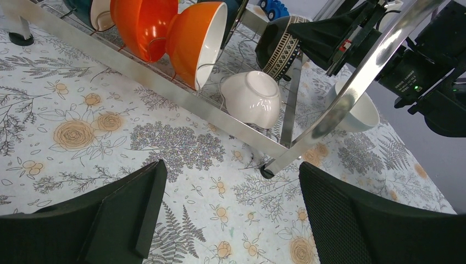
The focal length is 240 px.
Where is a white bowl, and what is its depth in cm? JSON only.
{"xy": [253, 99], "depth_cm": 31.9}
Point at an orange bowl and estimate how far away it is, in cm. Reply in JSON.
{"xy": [200, 38], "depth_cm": 26.3}
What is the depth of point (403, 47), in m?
0.317
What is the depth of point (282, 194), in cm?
36.0
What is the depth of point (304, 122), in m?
0.482
